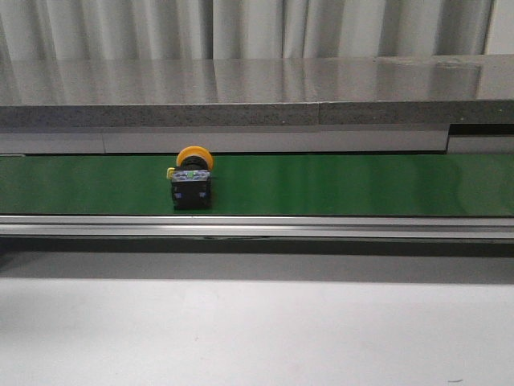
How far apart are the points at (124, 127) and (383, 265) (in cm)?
49.4
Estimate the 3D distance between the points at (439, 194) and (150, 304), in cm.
29.0
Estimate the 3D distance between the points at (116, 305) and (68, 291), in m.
0.05
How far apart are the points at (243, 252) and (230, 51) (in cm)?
97.0
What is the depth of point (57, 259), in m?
0.41
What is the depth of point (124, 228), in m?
0.37
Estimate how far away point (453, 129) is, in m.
0.70
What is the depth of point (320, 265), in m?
0.40
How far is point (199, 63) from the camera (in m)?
1.24
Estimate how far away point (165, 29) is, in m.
1.24
